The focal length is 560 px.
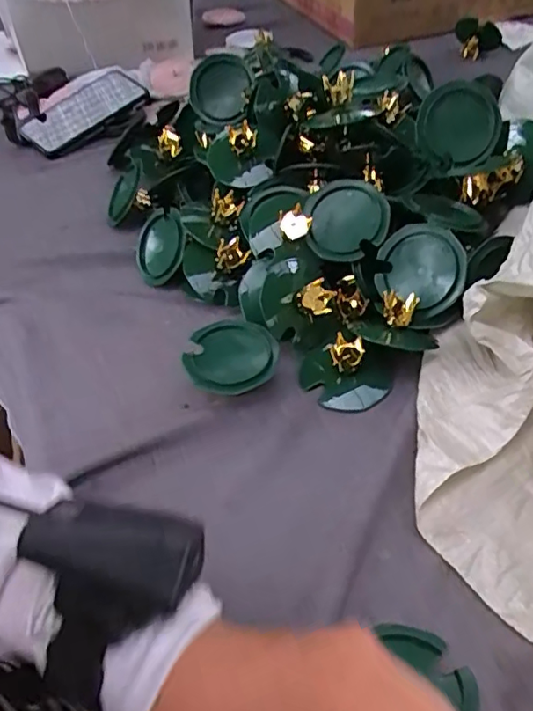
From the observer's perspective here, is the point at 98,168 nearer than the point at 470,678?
No

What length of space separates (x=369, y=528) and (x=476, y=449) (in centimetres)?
9.6

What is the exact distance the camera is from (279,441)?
424mm

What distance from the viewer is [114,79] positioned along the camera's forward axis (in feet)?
2.775

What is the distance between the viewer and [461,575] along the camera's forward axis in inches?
14.03

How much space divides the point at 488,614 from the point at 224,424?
0.703 ft

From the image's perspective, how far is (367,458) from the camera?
0.413m

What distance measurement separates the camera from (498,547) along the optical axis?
14.57 inches

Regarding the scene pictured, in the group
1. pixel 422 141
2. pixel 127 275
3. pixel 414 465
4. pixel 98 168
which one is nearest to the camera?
pixel 414 465

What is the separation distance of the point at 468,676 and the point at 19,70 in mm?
922

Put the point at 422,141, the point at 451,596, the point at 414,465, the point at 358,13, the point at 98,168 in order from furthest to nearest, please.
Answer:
the point at 358,13, the point at 98,168, the point at 422,141, the point at 414,465, the point at 451,596

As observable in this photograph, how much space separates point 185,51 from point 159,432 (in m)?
0.622

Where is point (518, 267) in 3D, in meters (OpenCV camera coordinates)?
(0.191, -0.067, 0.426)

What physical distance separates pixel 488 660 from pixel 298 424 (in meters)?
0.195

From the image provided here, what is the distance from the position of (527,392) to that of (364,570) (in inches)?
6.63

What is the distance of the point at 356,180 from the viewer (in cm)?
50.9

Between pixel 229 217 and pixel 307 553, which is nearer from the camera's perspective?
pixel 307 553

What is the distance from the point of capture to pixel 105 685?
0.728 feet

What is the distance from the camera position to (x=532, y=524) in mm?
383

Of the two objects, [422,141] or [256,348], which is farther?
[422,141]

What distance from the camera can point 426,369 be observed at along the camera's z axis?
0.454m

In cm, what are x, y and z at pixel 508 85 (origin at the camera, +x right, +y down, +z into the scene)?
(24.6, -27.4, 57.2)

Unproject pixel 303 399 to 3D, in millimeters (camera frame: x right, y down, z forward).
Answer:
(30, 36, 453)
